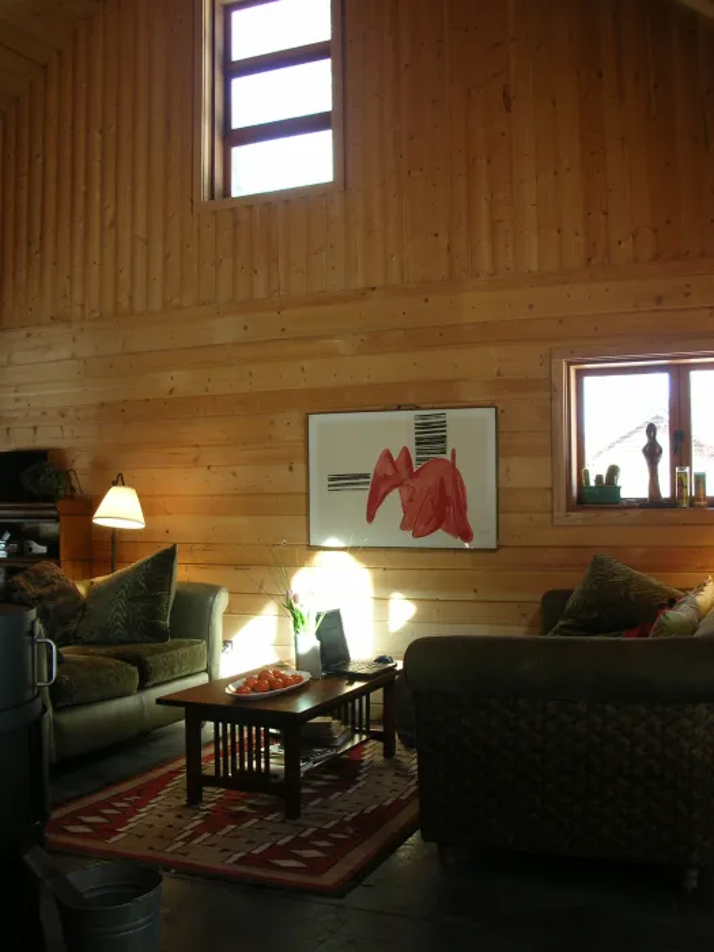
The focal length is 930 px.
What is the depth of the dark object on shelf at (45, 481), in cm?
600.8
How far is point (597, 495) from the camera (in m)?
5.02
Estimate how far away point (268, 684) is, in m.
3.91
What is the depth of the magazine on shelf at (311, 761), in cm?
396.5
